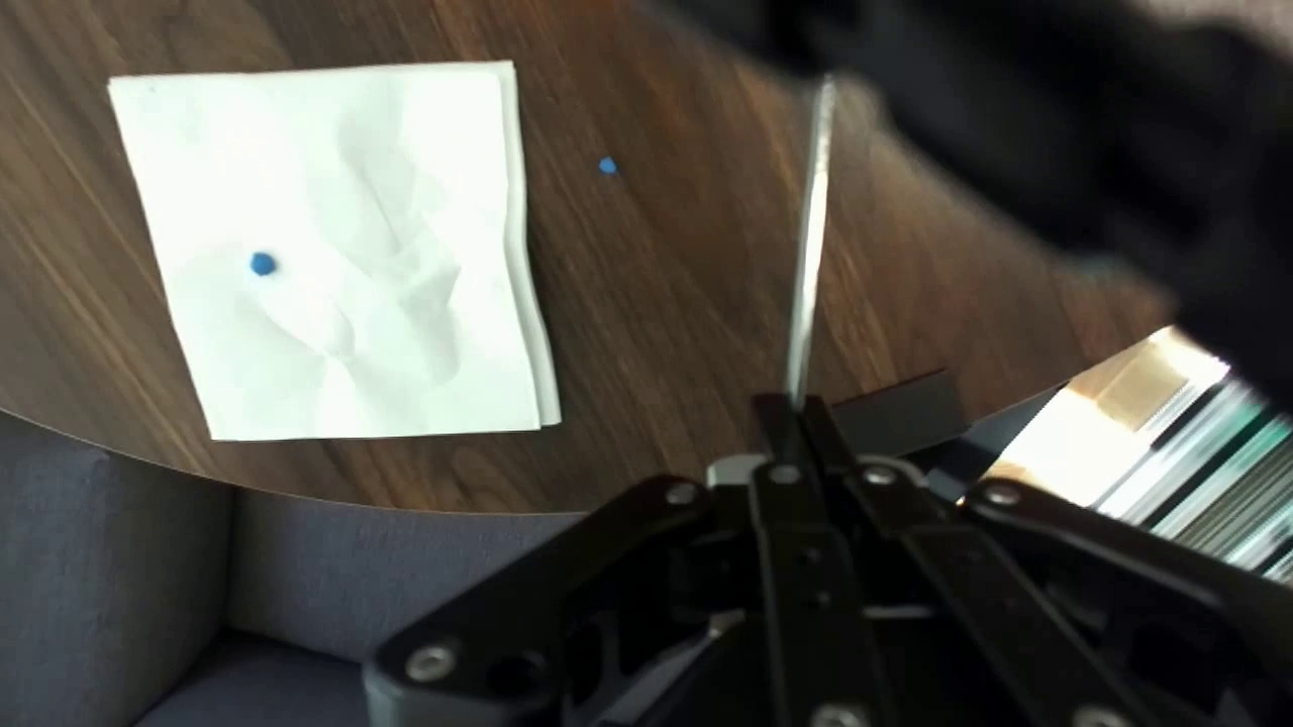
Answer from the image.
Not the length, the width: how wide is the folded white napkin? About 0.121 m
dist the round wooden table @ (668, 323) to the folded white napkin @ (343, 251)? About 0.106 m
